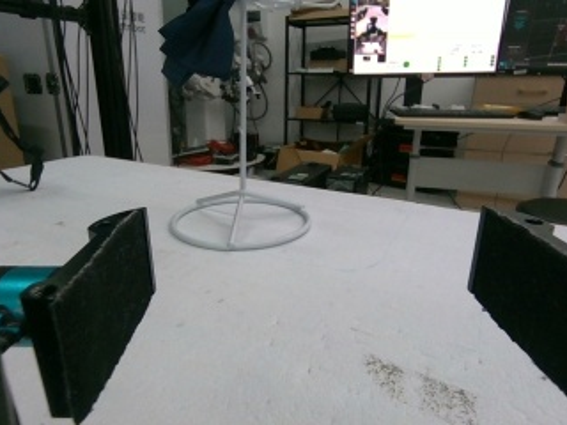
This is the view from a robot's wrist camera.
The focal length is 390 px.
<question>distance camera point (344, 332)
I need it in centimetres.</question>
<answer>Maybe 22.0 centimetres.</answer>
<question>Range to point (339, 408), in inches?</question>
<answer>Its depth is about 6.6 inches.</answer>
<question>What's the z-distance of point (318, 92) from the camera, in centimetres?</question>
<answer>It's 332.1 centimetres away.</answer>
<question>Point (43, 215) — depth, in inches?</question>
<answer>Close to 15.5 inches.</answer>
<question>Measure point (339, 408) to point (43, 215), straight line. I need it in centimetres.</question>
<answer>Straight line: 36.7 centimetres.</answer>
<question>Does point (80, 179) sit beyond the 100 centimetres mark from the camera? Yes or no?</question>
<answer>no</answer>
